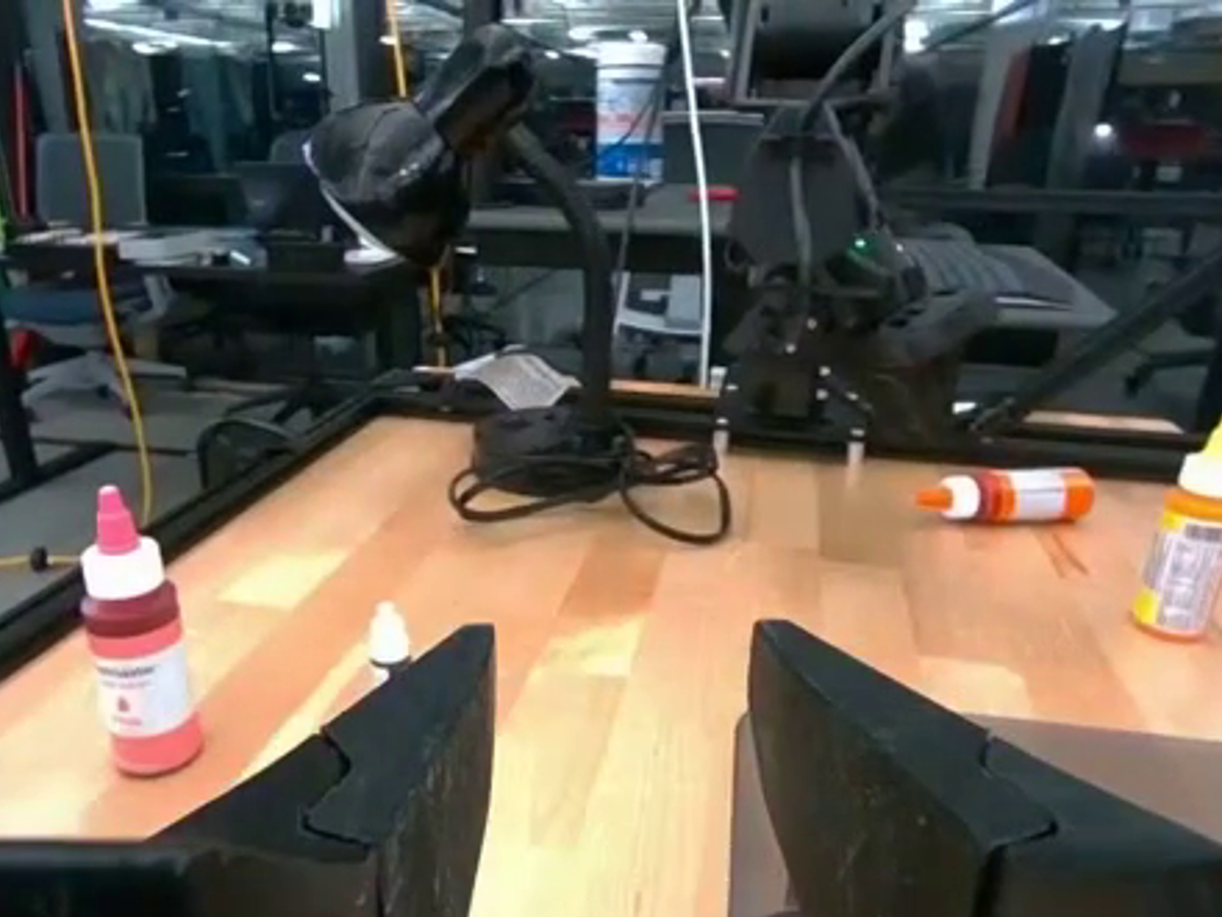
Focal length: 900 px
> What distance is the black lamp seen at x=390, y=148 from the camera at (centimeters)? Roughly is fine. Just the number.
61
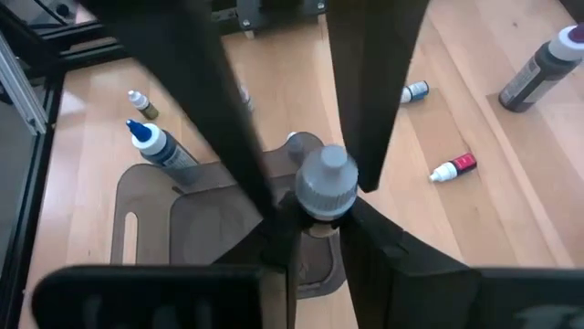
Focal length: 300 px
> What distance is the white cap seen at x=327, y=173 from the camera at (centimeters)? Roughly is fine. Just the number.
8
